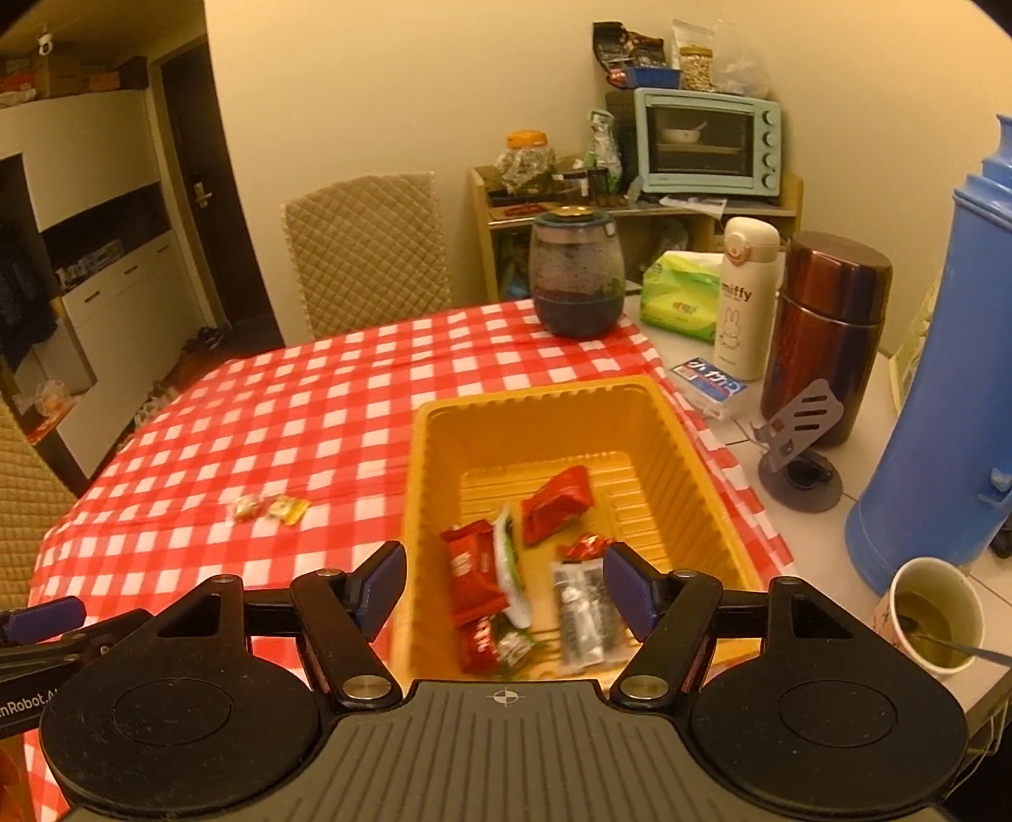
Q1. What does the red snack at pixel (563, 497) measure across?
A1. 3.4 cm

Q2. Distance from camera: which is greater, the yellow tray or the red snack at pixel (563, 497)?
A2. the yellow tray

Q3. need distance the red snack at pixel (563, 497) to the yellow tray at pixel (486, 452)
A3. 10.5 cm

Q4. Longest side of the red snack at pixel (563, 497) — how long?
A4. 6.3 cm

